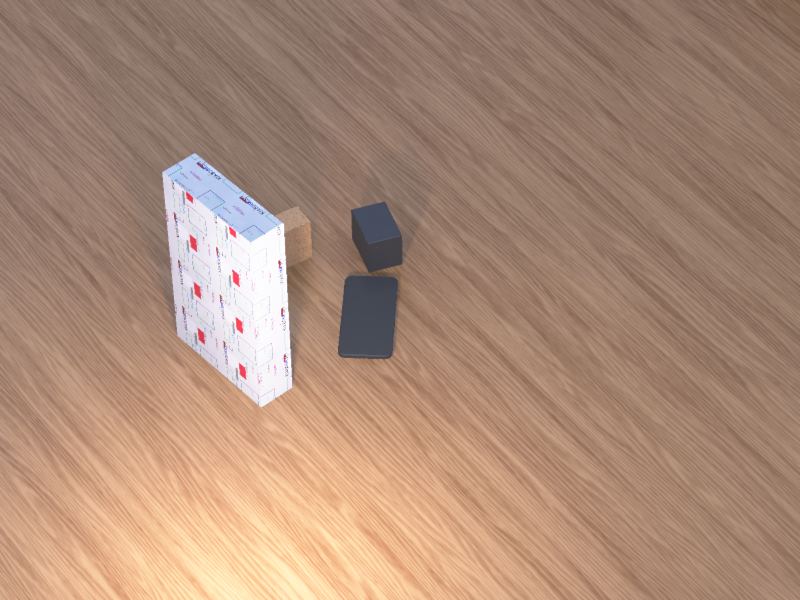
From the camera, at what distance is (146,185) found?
14.132ft

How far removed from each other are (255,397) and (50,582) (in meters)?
0.409

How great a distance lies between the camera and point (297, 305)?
4.127 metres

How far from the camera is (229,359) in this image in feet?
13.091

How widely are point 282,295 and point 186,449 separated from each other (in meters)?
0.256

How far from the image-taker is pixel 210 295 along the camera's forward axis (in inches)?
154.93

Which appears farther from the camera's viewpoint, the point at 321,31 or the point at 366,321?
the point at 321,31

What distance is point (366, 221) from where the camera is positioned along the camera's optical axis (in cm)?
416.2

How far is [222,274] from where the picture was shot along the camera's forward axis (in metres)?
3.873

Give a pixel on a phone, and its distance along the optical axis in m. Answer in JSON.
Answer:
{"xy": [368, 317], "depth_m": 4.097}

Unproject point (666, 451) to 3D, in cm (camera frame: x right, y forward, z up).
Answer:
(36.3, 392.3, -20.7)

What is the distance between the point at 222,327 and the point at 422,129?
0.595 m

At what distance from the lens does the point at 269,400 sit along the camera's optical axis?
399.2 centimetres

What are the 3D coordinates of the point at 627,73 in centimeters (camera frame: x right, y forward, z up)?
(35.4, 447.6, 35.2)

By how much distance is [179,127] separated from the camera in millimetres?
4398

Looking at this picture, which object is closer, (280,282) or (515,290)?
(280,282)

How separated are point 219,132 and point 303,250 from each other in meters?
0.312
